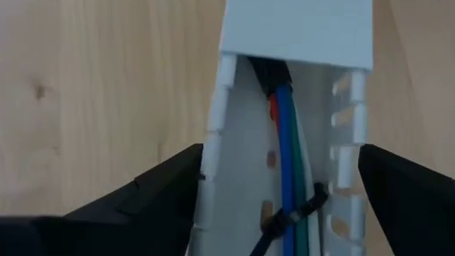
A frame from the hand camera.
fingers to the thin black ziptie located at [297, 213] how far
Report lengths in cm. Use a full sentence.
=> The straight-line distance between the gripper tips and the thin black ziptie located at [297, 213] is 2.6 centimeters.
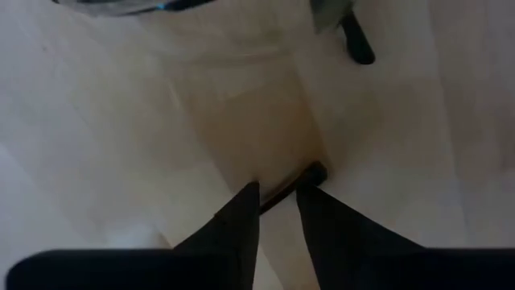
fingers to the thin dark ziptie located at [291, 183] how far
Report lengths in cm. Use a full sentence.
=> The straight-line distance between the gripper tips and the thin dark ziptie located at [291, 183] is 0.6 centimeters.
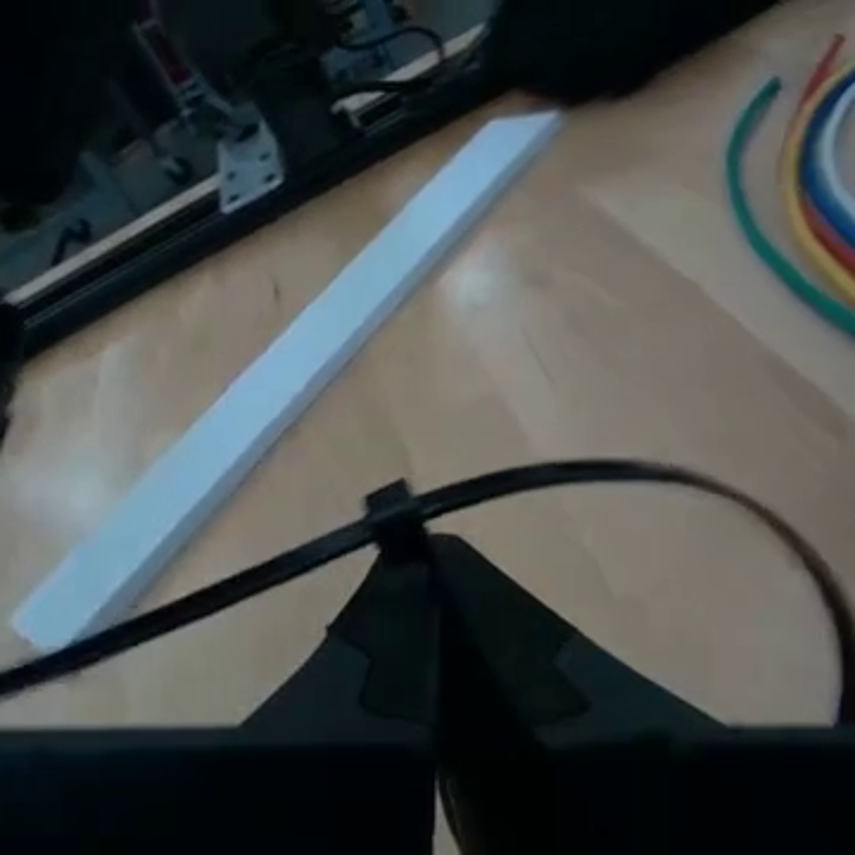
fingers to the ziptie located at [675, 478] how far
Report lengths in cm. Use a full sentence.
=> The straight-line distance between the gripper tips and the ziptie located at [675, 478] is 15.4 centimeters.
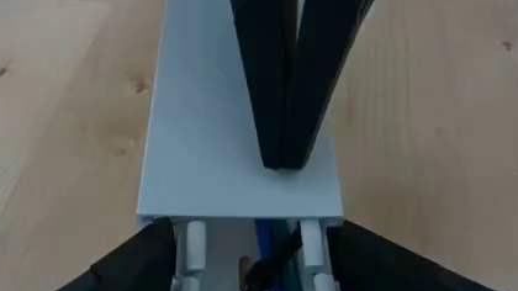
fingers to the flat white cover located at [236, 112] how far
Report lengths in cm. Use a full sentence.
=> The straight-line distance between the gripper tips and the flat white cover located at [236, 112] is 3.6 centimeters.
